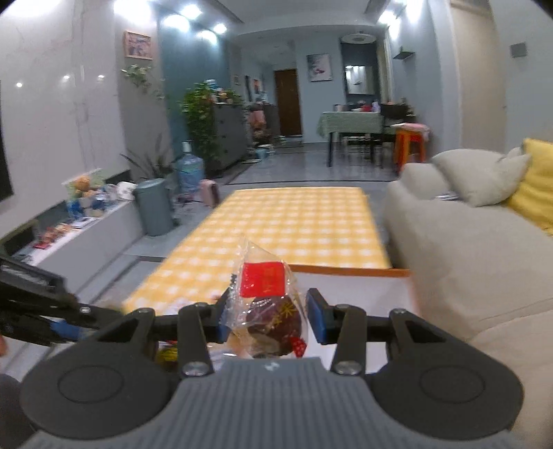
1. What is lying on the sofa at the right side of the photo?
Cushions are lying on the sofa, including a yellow one.
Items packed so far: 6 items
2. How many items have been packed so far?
6 items
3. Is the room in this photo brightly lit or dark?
Brightly lit
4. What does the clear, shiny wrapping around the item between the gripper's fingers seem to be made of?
It seems to be made of transparent plastic.
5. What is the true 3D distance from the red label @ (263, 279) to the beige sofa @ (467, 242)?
Approx. 0.74 m
